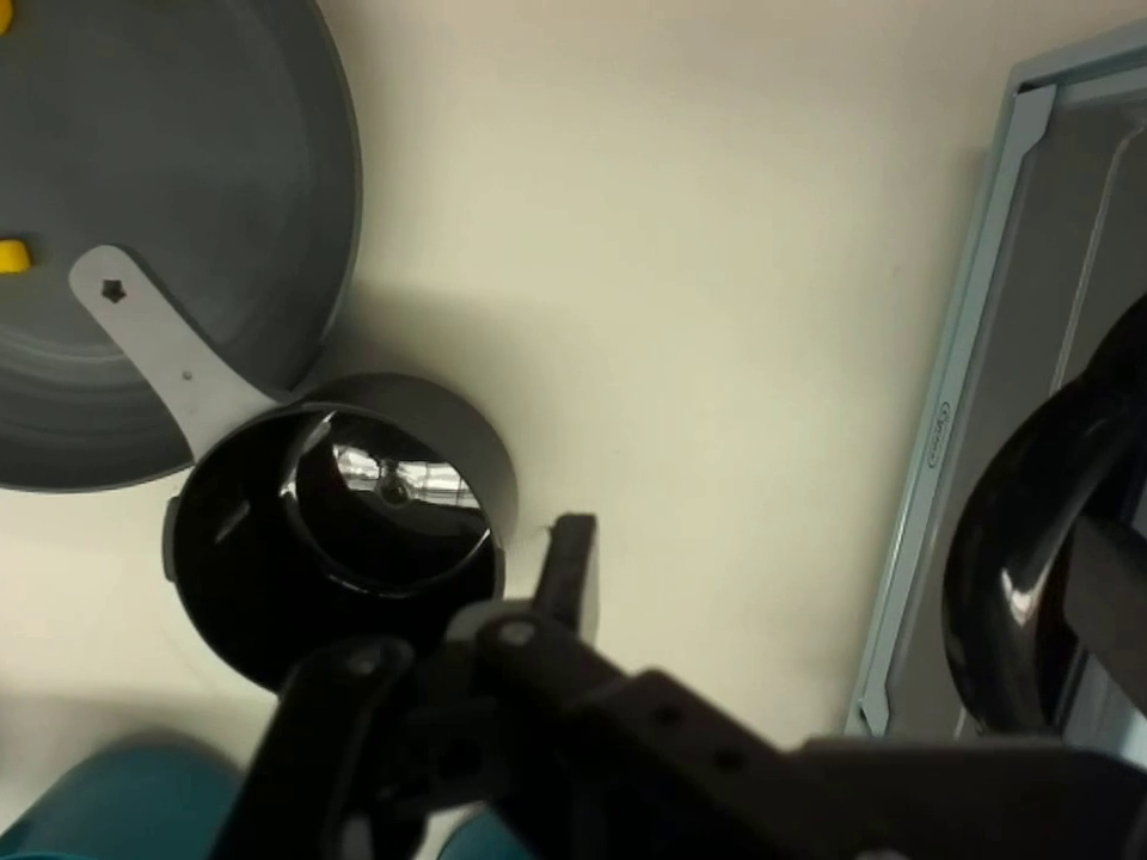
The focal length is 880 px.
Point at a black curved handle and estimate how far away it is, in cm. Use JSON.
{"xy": [1068, 467], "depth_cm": 19.5}
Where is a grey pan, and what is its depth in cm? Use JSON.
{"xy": [139, 127], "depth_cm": 34.1}
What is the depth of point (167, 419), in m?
0.362
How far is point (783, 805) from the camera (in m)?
0.078
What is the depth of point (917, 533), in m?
0.354
